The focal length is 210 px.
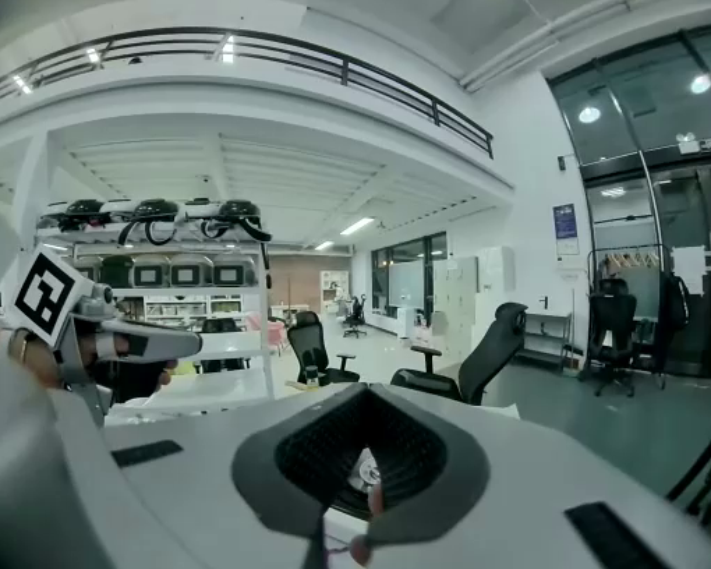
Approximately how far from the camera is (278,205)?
11.837 feet

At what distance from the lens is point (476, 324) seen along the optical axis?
9.260 ft

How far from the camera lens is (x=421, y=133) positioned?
1749 mm

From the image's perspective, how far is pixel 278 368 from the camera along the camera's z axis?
349.8 centimetres

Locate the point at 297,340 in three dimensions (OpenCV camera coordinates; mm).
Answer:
(-622, 604, 2201)

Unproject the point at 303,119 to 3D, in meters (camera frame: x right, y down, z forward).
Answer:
(-0.422, -1.268, 1.365)

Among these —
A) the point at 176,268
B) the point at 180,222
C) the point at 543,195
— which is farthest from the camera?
the point at 543,195

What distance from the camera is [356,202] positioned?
321.0cm

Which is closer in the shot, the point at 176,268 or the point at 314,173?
the point at 176,268

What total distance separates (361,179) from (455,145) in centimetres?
131.8

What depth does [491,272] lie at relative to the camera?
8.908 ft

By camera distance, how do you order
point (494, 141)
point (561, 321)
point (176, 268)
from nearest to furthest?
point (176, 268) < point (561, 321) < point (494, 141)

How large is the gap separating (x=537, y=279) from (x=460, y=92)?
11.465 feet

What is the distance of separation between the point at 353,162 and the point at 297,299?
13.571 feet

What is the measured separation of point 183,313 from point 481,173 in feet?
24.556

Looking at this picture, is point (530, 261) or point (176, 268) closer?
point (176, 268)

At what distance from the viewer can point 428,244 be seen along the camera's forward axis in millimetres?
4705

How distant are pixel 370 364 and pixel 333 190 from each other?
293.6 cm

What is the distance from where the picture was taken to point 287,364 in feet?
12.143

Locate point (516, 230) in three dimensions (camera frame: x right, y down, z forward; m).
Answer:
(2.385, -0.801, 2.587)

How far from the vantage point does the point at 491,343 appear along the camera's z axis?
118.4 centimetres

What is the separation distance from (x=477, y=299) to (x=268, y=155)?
3.366 metres
